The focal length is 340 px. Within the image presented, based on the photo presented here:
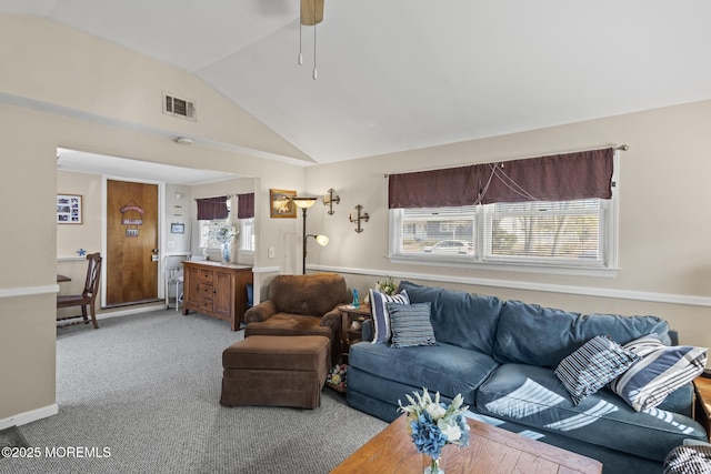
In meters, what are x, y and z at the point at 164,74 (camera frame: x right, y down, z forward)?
(-1.76, -1.50, 3.18)

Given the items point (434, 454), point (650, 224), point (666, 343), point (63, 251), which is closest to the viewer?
point (434, 454)

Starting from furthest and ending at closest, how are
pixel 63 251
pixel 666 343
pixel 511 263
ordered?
1. pixel 63 251
2. pixel 511 263
3. pixel 666 343

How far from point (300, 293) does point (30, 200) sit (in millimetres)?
2530

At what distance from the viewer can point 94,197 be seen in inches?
218

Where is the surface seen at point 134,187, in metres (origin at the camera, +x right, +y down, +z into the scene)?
(-3.85, -0.87, 6.02)

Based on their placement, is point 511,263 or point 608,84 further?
point 511,263

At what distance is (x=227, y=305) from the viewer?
5121 mm

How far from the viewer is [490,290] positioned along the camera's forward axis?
338cm

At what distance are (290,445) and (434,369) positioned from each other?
1125mm

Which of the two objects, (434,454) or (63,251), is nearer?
(434,454)

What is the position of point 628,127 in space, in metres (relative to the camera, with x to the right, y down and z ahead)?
(2.15, -0.87, 2.72)

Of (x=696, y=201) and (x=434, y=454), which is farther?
(x=696, y=201)

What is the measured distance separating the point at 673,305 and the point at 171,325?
584 centimetres

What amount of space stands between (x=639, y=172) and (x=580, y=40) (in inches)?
46.1

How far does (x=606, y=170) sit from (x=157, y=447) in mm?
3902

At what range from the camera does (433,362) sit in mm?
2527

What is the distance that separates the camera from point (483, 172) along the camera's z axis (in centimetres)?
339

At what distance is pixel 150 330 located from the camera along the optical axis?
16.3 ft

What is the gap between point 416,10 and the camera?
2.26 m

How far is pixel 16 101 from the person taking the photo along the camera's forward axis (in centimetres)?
247

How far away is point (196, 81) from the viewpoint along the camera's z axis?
3.44 metres

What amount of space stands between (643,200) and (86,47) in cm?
450
